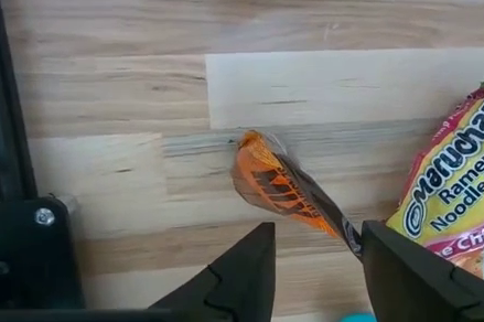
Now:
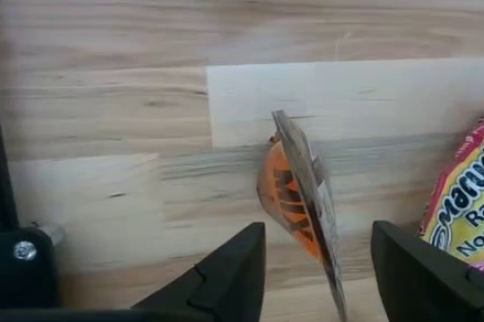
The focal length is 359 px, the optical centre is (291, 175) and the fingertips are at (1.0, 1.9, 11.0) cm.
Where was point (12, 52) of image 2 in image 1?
[31, 40]
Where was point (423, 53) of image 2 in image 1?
[407, 44]
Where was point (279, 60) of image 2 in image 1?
[273, 48]
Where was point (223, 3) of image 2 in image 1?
out of view
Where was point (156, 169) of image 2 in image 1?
[159, 147]
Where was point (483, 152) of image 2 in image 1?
[457, 136]
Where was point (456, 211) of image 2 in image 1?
[431, 189]
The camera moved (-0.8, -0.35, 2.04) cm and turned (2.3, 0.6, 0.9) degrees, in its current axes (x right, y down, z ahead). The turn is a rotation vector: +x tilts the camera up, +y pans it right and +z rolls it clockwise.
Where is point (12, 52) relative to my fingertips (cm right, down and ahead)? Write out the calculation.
Match in image 1: (31, 40)
Lens distortion: small
With the camera's turn undone = (31, 40) rotated by (-2.3, -0.6, -0.9) degrees = (27, 59)
Disparity in x = 27 − 12 = 15 px
Pixels from centre = 27 − 291 = -264 px
Depth = (focal length × move right − pixels from centre × move ahead) / disparity = (359 × (-0.8) − (-264) × 2.04) / 15 = (-287.2 − (-538.56)) / 15 = 251.36 / 15 = 16.8 cm
Right of the camera ≈ -13.3 cm
Down from the camera ≈ -5.9 cm
Offset = (right, down, depth) − fingertips = (-13.3, -5.9, 16.8) − (1.0, 1.9, 11.0) = (-14.3, -7.8, 5.8) cm
Between the fingers? no
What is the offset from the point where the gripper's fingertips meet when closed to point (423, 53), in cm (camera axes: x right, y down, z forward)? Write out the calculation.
Match in image 1: (407, 44)
Lens distortion: small
With the camera's turn undone = (407, 44) rotated by (-2.3, -0.6, -0.9) degrees = (399, 59)
Disparity in x = 399 − 423 = -24 px
Pixels from centre = 399 − 291 = 108 px
Depth = (focal length × move right − pixels from centre × move ahead) / disparity = (359 × (-0.8) − 108 × 2.04) / (-24) = (-287.2 − 220.32) / (-24) = -507.52 / (-24) = 21.1 cm
Right of the camera = (x − centre x) × depth / focal length = (423 − 291) × 21.1 / 359 = 7.8 cm
Down from the camera = (y − centre y) × depth / focal length = (53 − 175) × 21.1 / 359 = -7.2 cm
Offset = (right, down, depth) − fingertips = (7.8, -7.2, 21.1) − (1.0, 1.9, 11.0) = (6.8, -9.1, 10.1) cm
Between the fingers? no
